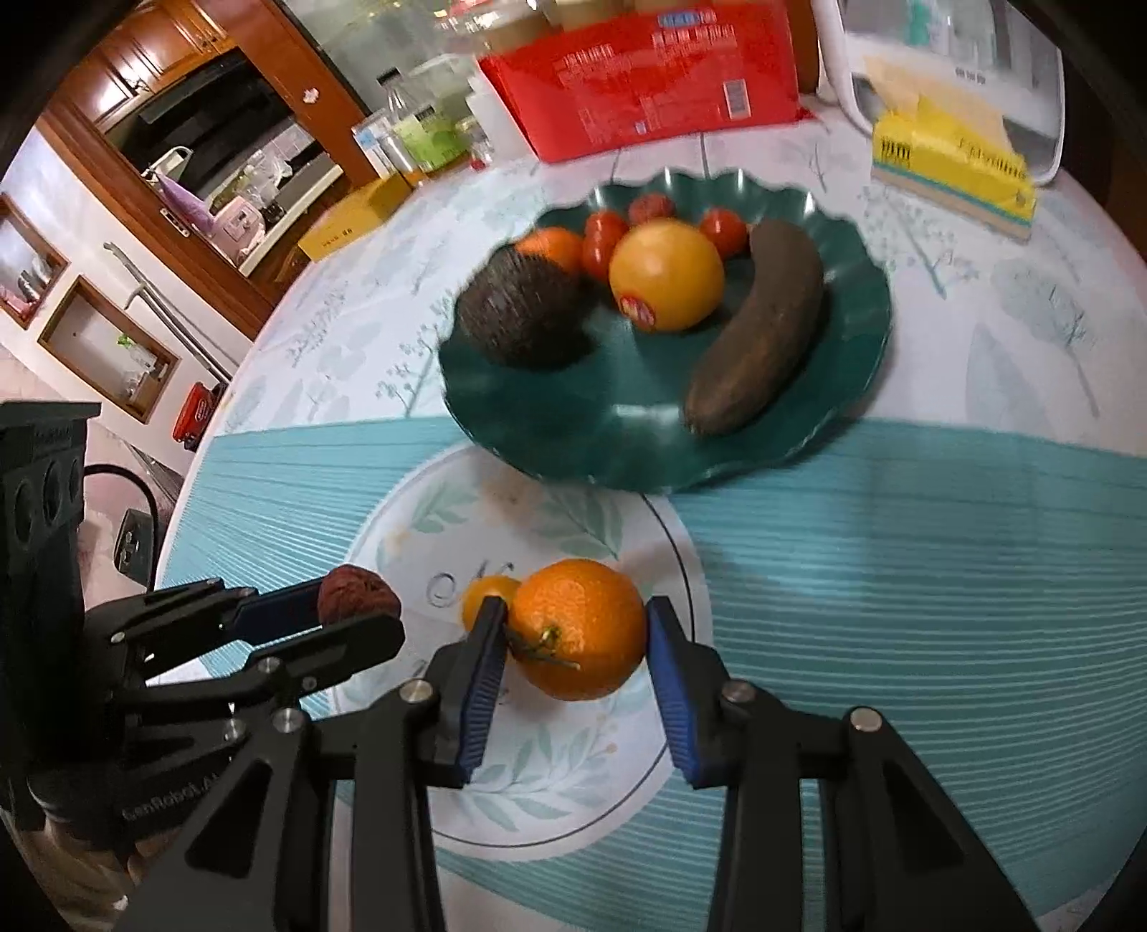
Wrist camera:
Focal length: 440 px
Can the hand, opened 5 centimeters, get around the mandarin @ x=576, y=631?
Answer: Yep.
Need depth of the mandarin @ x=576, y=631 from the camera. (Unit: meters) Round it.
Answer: 0.11 meters.
